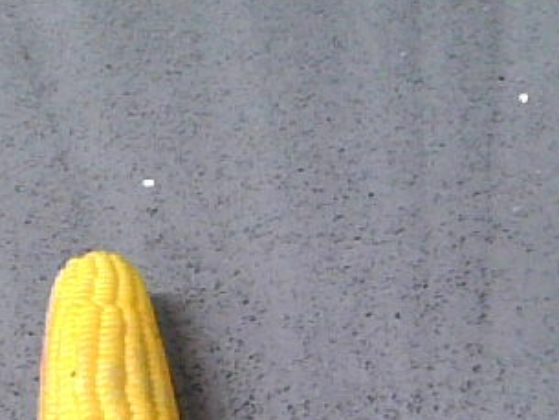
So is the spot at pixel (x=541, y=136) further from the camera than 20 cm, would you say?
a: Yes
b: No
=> a
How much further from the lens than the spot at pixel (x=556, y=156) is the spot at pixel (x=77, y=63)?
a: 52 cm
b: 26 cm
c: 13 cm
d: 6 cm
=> c
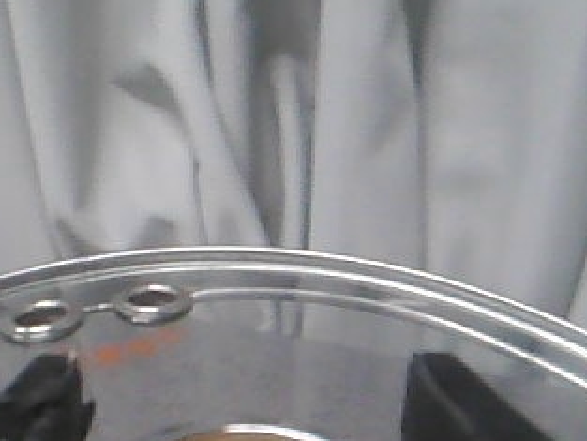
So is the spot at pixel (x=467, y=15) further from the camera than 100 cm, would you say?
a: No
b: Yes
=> a
